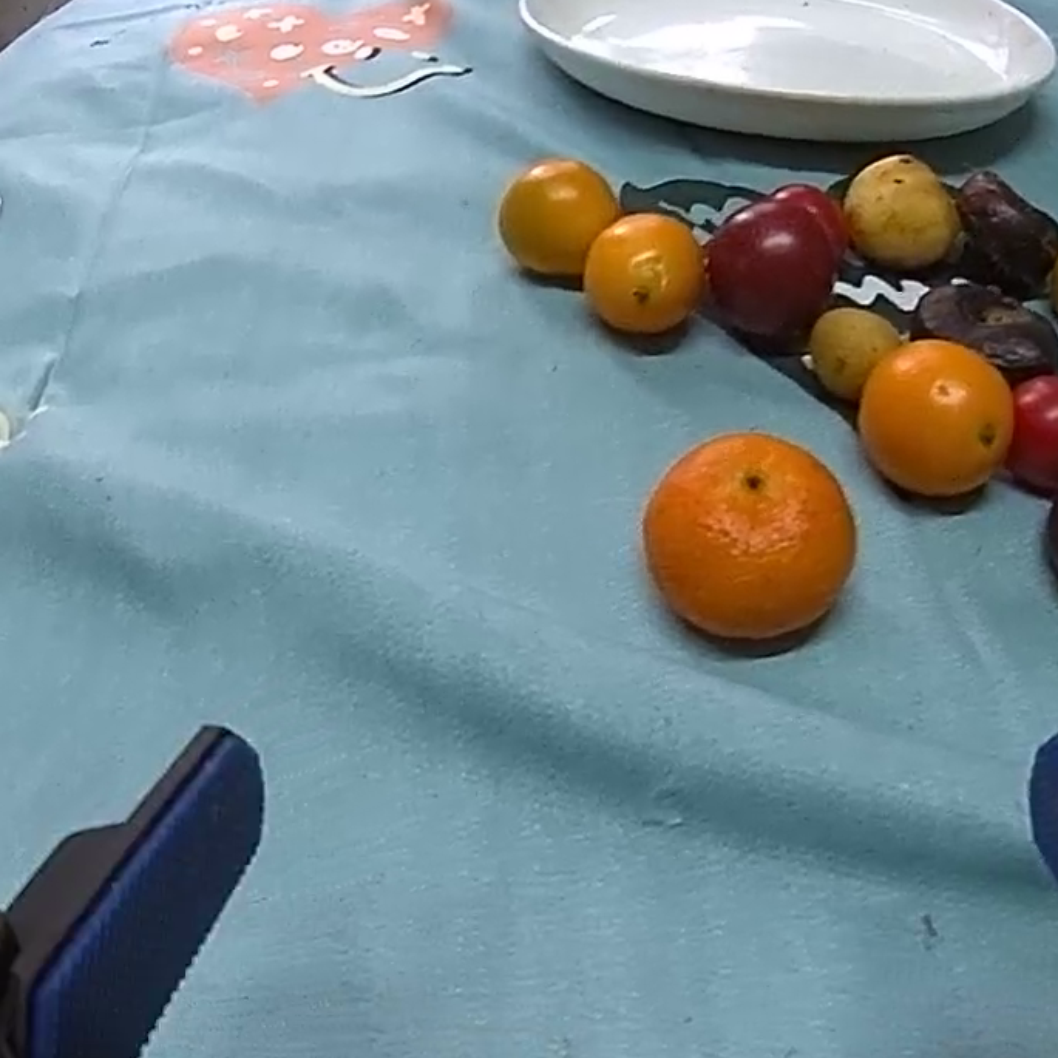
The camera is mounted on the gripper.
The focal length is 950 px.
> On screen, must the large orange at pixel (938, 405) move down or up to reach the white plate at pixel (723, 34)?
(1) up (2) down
1
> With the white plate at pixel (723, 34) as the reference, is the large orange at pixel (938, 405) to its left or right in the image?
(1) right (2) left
1
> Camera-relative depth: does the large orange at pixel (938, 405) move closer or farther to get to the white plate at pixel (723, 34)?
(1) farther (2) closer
1
